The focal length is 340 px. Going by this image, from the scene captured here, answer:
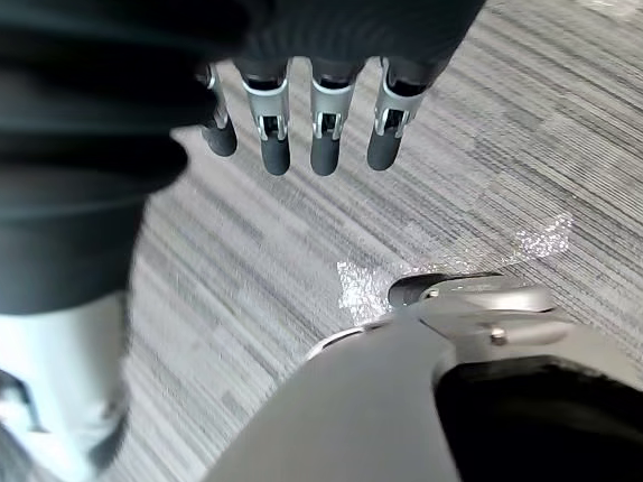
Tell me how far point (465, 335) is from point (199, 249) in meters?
0.57

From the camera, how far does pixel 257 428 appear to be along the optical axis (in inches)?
4.66

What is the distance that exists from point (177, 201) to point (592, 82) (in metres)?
0.72

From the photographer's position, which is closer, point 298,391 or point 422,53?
point 422,53

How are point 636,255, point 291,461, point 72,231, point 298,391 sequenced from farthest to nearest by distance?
point 636,255
point 298,391
point 291,461
point 72,231

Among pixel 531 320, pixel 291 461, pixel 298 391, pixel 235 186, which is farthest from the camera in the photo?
pixel 235 186

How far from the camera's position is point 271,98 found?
130mm

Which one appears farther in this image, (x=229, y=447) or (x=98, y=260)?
(x=229, y=447)

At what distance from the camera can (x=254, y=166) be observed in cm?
63.5

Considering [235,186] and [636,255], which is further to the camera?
[235,186]

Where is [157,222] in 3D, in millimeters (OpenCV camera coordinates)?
(-336, -38, 677)

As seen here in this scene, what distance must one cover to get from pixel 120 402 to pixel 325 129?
0.452 feet

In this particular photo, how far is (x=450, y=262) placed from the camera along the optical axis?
53.2 cm

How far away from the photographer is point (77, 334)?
87 mm

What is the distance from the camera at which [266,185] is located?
625mm

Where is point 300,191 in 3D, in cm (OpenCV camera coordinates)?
(-3.8, -8.9, 60.5)

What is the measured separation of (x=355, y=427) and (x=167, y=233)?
0.65m

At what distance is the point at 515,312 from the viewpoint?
20.4cm

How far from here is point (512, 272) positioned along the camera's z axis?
514 millimetres

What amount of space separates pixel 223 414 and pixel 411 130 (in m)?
0.60

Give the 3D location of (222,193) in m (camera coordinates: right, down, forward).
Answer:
(-0.192, -0.092, 0.647)

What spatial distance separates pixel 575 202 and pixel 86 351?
1.990ft

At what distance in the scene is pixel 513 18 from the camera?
55.3 centimetres
